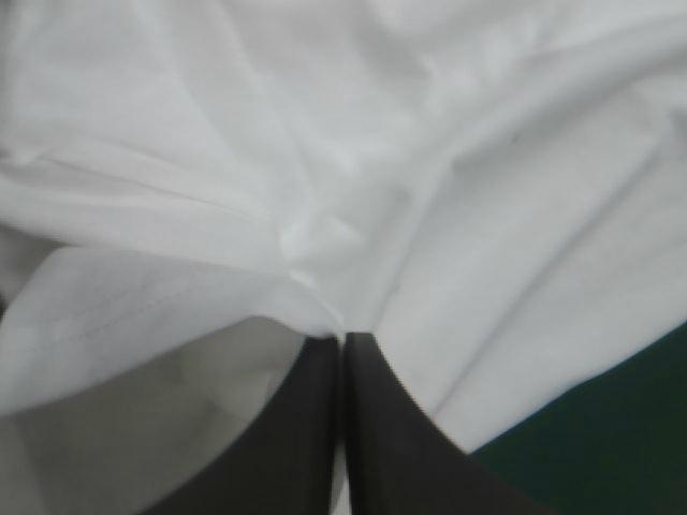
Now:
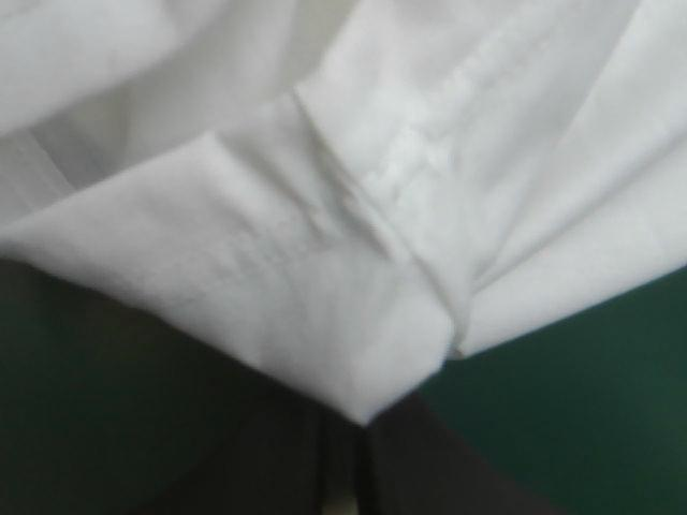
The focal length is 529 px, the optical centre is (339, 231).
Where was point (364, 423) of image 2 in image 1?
on the gripper
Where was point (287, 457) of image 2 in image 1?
on the gripper
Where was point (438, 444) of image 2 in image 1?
on the gripper
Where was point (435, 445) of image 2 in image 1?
on the gripper
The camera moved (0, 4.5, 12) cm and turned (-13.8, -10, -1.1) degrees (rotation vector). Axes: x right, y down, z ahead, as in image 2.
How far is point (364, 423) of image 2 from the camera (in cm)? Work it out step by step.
In image 1: it moves with the camera, so can't triangulate
Estimated depth ~ 8.6 cm
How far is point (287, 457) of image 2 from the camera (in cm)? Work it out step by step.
In image 1: it moves with the camera, so can't triangulate
Estimated depth ~ 7.1 cm
